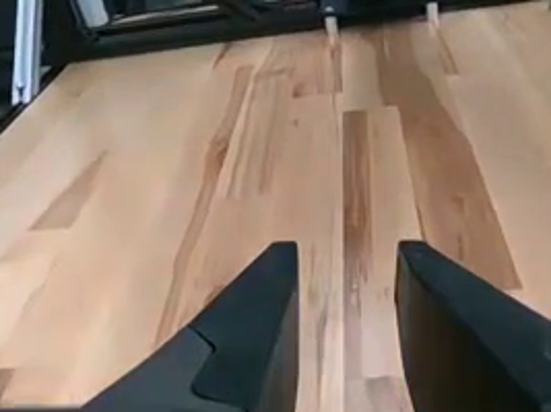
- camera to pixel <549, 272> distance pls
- 13.2 in.
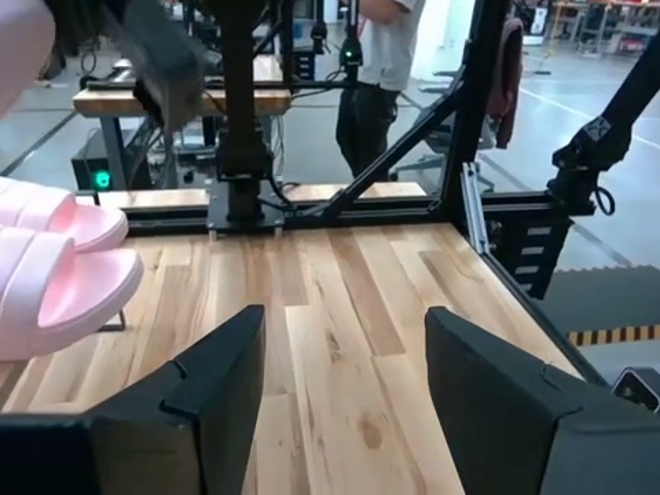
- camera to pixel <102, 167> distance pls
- 82.2 in.
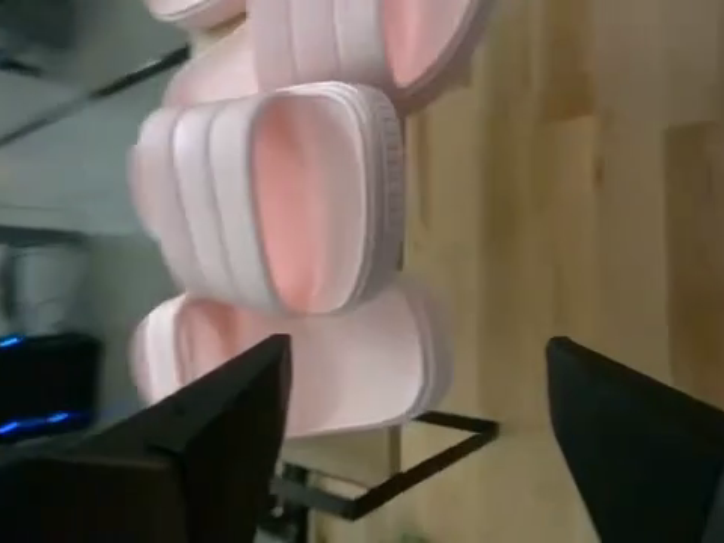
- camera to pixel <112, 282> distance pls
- 101.0 in.
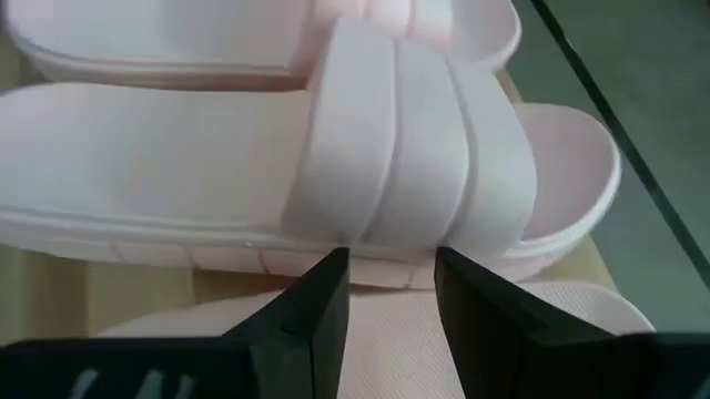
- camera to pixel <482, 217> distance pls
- 4.5 in.
